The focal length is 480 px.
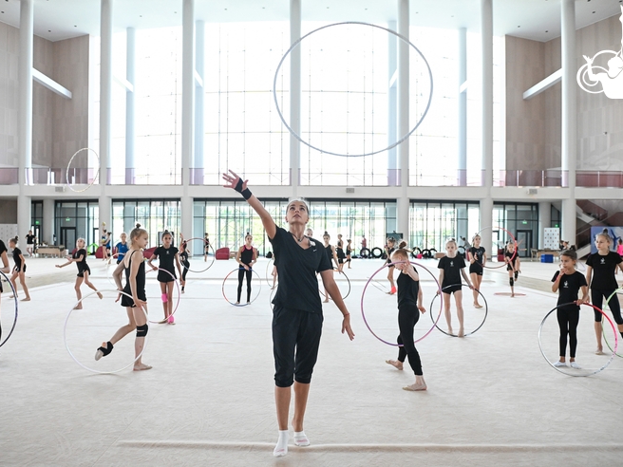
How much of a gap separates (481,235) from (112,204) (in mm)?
30895

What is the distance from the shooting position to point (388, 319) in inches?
448

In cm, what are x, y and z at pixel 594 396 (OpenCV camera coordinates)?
(343, 198, 595)

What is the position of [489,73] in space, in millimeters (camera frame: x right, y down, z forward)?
(13784, -12406, 37713)

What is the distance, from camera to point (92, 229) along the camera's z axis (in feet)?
141

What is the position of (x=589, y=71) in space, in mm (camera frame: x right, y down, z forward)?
(16496, -9626, 29108)

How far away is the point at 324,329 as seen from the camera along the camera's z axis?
10.0m

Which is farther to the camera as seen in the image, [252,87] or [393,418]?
[252,87]

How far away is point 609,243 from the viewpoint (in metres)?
7.95

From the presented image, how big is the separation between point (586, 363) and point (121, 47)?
5121cm

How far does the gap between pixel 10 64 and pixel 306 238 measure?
4893cm

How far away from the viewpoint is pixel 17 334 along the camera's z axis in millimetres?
9119

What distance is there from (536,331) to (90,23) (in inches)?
1797

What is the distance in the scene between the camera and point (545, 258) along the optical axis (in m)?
36.8

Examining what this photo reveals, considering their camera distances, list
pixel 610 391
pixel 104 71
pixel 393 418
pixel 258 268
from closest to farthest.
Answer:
pixel 393 418
pixel 610 391
pixel 258 268
pixel 104 71

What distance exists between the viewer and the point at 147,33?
149 feet

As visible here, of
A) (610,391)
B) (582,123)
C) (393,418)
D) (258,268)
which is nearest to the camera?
(393,418)

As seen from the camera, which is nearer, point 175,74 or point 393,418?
point 393,418

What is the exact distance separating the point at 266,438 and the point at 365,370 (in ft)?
9.03

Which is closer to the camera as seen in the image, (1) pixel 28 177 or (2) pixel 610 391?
(2) pixel 610 391

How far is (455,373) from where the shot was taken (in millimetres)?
6897

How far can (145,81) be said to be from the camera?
150ft

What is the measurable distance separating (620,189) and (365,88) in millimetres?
22562
